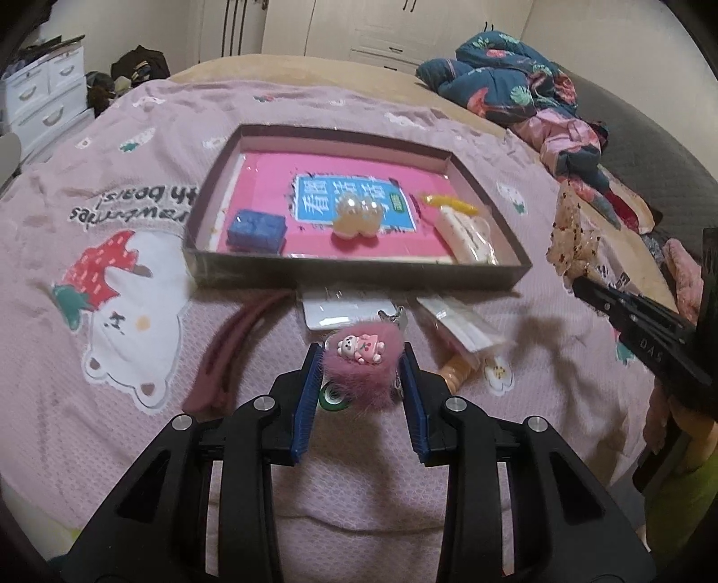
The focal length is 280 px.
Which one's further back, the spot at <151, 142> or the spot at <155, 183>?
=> the spot at <151, 142>
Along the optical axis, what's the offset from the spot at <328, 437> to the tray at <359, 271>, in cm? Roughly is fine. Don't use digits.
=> five centimetres
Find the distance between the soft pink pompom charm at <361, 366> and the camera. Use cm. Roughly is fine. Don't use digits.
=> ten centimetres
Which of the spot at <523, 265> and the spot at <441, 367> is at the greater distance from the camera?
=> the spot at <523, 265>
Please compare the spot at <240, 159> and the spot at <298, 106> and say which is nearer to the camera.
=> the spot at <240, 159>
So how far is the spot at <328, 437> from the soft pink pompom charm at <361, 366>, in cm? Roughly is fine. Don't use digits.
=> seven centimetres
